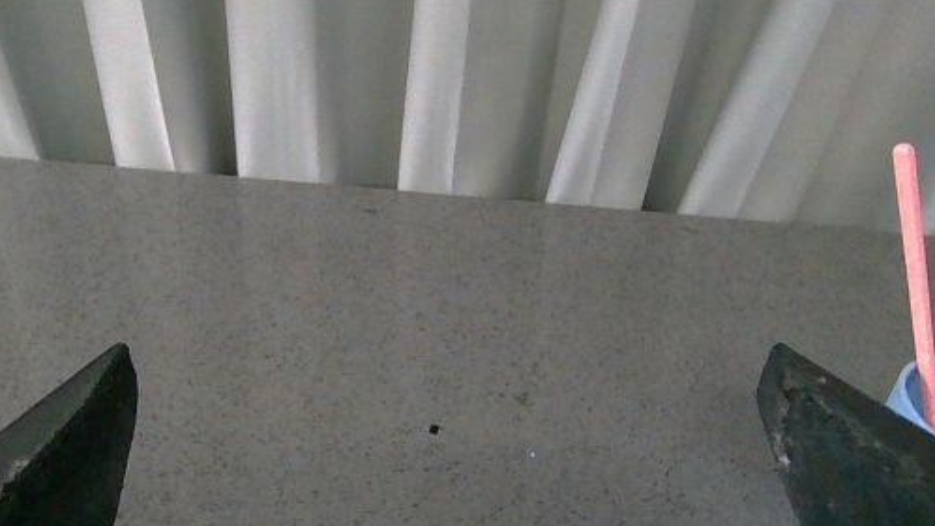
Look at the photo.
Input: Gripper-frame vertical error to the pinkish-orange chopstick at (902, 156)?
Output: In the tool frame, the vertical correction needed to align with the pinkish-orange chopstick at (902, 156) is 54 mm down.
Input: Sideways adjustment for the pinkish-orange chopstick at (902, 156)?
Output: 196 mm to the right to line up with the pinkish-orange chopstick at (902, 156).
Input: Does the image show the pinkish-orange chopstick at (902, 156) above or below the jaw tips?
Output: In the image, the pinkish-orange chopstick at (902, 156) is above the jaw tips.
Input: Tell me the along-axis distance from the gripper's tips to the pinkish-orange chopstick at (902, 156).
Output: Something like 180 mm.
